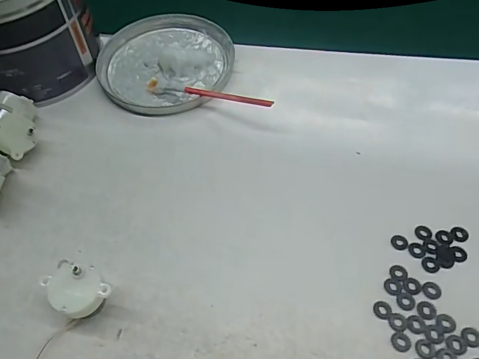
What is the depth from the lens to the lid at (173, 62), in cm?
37.8
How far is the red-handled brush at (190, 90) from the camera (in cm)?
33.2
